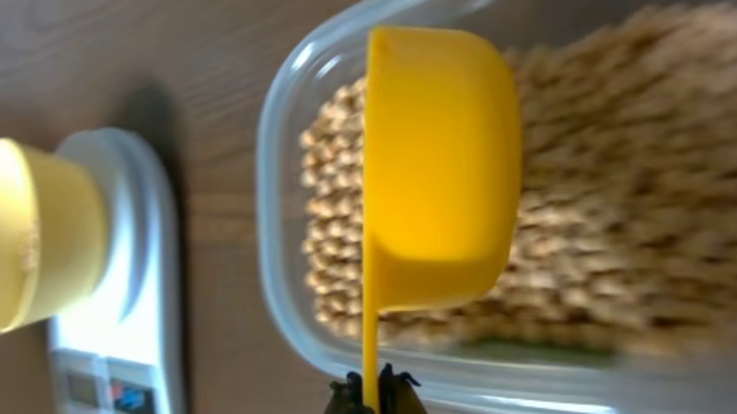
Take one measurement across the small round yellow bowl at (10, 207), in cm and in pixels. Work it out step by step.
Actual size: about 10.2 cm
Opposite edges: (34, 148), (34, 320)
Size in pixels = 320 - 148 = 172 px
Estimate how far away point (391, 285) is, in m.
0.094
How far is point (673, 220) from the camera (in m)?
0.125
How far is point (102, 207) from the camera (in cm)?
31.4
